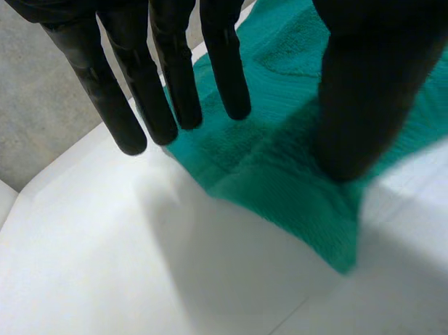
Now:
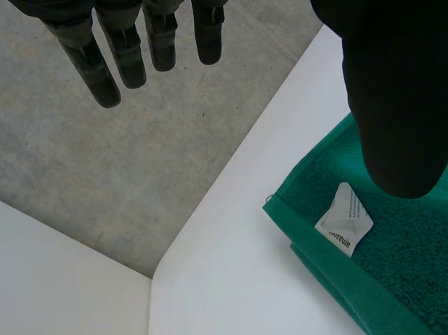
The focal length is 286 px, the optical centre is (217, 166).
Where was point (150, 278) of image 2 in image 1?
[17, 192]
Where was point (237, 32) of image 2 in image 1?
out of view
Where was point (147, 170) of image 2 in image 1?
[45, 67]
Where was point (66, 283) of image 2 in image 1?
out of view
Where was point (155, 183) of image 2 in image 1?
[51, 86]
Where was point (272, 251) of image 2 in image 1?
[162, 151]
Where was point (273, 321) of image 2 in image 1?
[144, 204]
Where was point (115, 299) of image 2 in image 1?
out of view
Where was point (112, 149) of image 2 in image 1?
[2, 24]
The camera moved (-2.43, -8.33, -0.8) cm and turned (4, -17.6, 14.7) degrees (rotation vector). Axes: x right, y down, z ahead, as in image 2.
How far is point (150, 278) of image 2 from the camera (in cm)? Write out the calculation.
Same point in image 1: (17, 192)
Lens distortion: small
With the camera's turn undone = (17, 192) rotated by (-4, 17.6, -14.7) degrees = (138, 241)
Parallax in y = 241 - 278 = -37 px
Pixels from centre = 241 - 166 = 75 px
Depth = (focal length * move down - pixels from centre * move ahead) / parallax = (286 * (-8.33) - 75 * (-0.8)) / (-37) = (-2382.38 - (-60)) / (-37) = -2322.38 / (-37) = 62.8 cm
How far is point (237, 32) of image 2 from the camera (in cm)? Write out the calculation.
Same point in image 1: out of view, so can't triangulate
Estimated depth: about 56.7 cm
